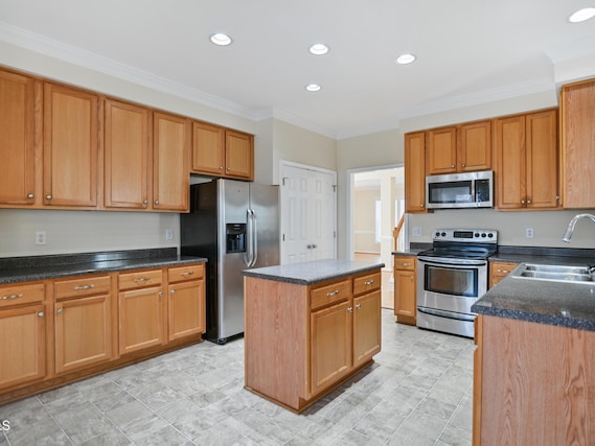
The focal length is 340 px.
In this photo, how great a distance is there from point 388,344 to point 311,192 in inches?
91.3

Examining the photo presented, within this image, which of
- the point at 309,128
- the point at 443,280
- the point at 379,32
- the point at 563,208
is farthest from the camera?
the point at 309,128

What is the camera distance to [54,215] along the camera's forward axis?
3076 millimetres

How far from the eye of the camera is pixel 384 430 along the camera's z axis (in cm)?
201

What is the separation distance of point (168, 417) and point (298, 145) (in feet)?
11.3

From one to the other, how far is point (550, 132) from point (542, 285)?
235cm

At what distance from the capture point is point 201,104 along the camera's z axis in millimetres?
3840

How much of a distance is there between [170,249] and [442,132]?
3422 millimetres

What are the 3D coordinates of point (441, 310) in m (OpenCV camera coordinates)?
(1.60, 0.97, 3.73)

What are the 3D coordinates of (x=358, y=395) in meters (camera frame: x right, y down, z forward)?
(0.44, 1.23, 2.42)

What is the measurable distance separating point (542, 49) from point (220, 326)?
3841 millimetres

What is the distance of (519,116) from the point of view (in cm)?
351

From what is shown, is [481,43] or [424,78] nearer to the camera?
[481,43]

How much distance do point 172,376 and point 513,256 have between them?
11.7 ft

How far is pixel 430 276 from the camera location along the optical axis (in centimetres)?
380

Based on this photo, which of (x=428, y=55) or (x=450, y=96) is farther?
(x=450, y=96)

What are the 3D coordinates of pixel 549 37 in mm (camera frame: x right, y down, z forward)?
(1946, -1436, 2560)

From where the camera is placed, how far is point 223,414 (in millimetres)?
2222

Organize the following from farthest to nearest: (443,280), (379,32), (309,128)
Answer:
(309,128), (443,280), (379,32)

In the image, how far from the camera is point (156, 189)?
3.46m

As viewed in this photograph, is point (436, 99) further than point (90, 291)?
Yes

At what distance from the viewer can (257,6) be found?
89.1 inches

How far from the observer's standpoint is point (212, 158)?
13.0ft
